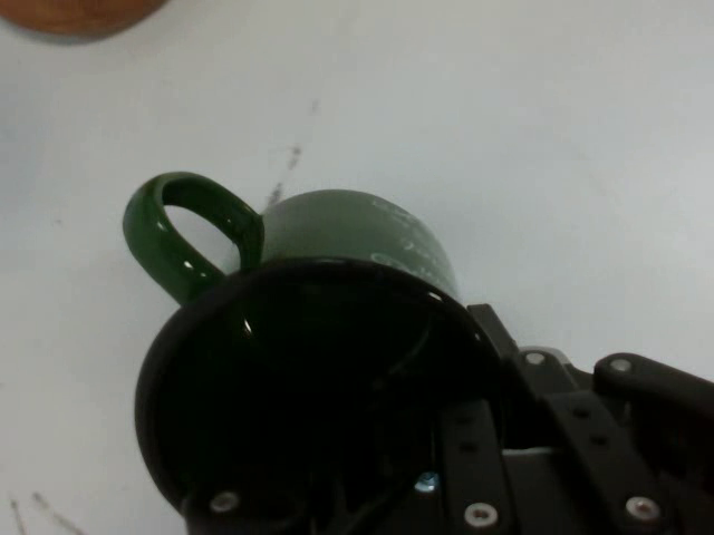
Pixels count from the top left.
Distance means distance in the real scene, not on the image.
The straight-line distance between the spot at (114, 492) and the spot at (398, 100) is 24.4 centimeters.
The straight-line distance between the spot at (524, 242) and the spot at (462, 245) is 2.8 centimeters.
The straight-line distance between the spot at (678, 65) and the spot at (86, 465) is 34.3 centimeters.
